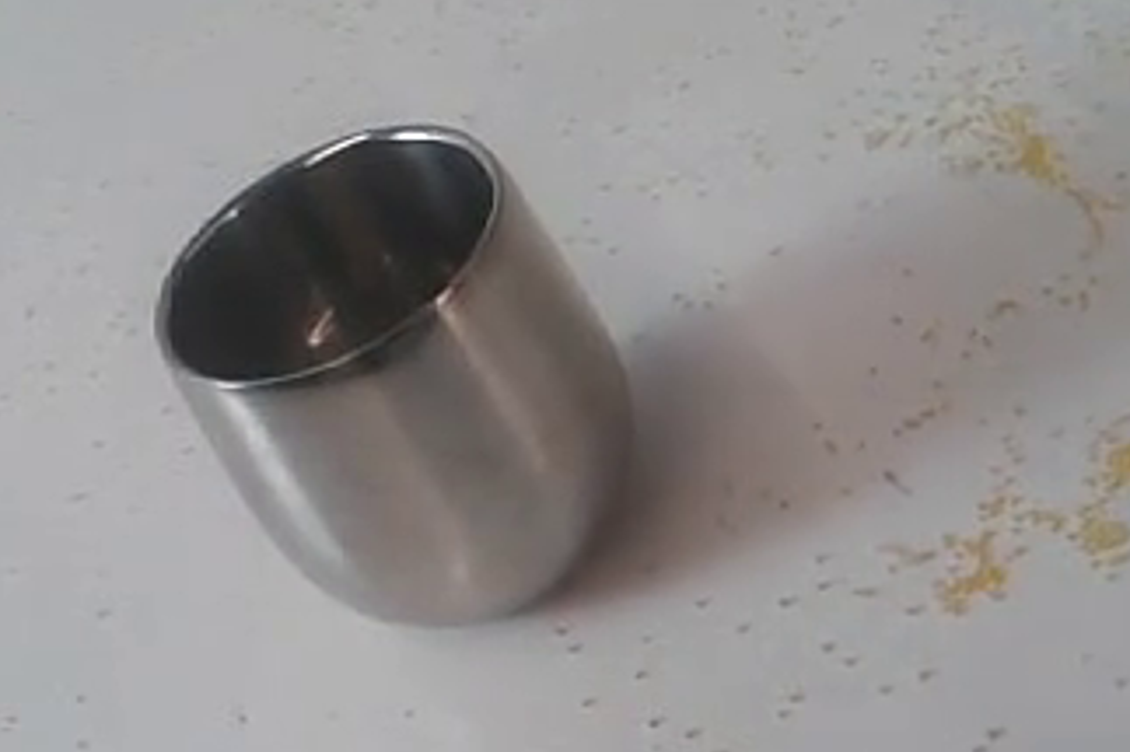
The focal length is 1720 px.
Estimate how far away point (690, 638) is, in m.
0.31
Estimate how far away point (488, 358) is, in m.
0.28
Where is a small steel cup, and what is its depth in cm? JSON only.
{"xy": [390, 351], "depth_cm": 27.7}
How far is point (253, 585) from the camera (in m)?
0.36
